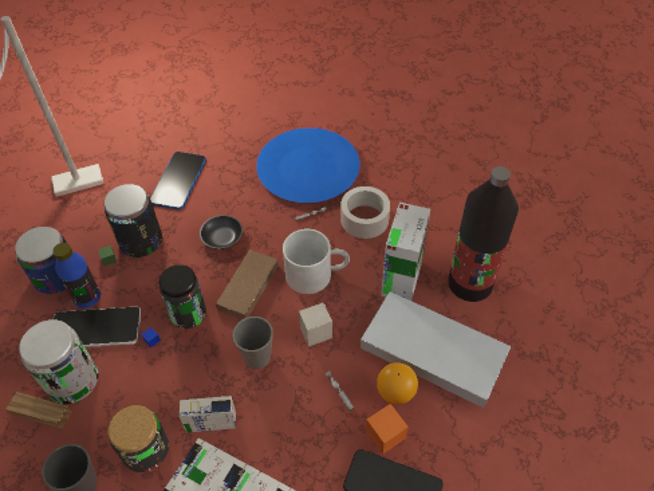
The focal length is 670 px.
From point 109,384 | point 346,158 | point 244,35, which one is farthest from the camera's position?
point 244,35

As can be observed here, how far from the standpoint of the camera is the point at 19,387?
1190 millimetres

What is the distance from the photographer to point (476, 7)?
73.29 inches

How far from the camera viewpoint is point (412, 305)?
1.240 metres

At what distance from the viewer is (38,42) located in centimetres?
178.2

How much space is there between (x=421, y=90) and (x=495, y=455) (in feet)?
2.990

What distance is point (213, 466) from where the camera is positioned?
3.611 feet

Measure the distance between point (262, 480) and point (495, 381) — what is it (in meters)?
0.421

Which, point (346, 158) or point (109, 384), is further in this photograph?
point (346, 158)

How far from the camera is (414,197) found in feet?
4.727

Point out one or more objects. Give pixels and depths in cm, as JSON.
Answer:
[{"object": "bowl", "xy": [221, 231], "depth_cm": 138.7}, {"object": "cup", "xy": [253, 338], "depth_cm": 121.2}, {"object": "phone", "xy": [177, 180], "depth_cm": 146.8}]

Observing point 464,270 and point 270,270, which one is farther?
point 270,270

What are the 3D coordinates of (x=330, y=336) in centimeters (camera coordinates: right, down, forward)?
(0.7, 16.5, 123.0)

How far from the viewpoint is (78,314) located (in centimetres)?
126.7

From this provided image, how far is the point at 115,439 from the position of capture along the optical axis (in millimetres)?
1030

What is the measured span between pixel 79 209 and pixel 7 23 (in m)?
0.413

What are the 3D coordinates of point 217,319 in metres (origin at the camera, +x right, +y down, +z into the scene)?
(-0.204, 0.139, 1.265)

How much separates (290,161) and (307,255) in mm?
267
